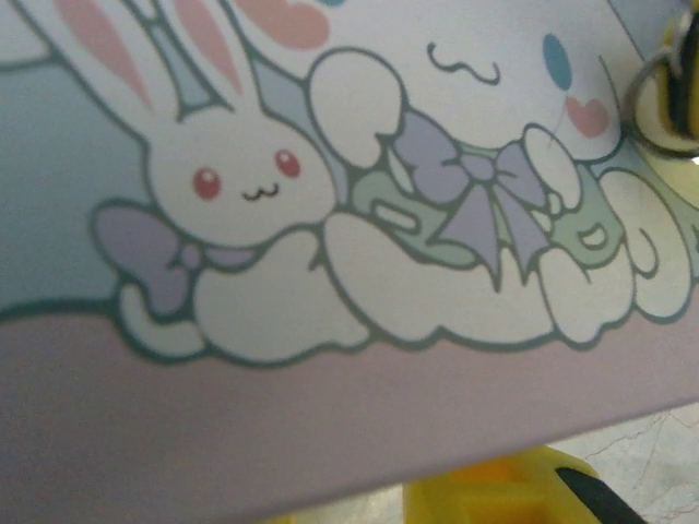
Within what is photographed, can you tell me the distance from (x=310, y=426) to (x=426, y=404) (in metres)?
0.011

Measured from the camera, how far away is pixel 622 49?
0.065 meters

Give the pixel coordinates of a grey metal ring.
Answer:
(647, 98)

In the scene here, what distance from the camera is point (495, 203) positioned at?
0.044 metres

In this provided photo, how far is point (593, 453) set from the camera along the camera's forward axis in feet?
0.498

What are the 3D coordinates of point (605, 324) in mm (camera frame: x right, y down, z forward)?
(30, 7, 48)

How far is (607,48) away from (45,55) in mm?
71

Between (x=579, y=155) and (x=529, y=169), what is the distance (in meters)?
0.011

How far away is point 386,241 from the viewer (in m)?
0.036

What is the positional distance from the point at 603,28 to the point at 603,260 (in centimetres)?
3.8

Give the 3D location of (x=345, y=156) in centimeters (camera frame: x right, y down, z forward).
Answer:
(0.0, -0.9, 3.6)

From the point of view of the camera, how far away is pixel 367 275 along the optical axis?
34mm

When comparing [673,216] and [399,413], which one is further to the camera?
[673,216]

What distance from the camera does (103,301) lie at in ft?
0.082

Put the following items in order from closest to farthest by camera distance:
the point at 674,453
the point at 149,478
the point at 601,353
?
the point at 149,478 → the point at 601,353 → the point at 674,453

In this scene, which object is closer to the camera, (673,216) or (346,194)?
(346,194)

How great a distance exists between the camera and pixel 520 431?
3.9 cm

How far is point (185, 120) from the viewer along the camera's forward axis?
1.18 inches
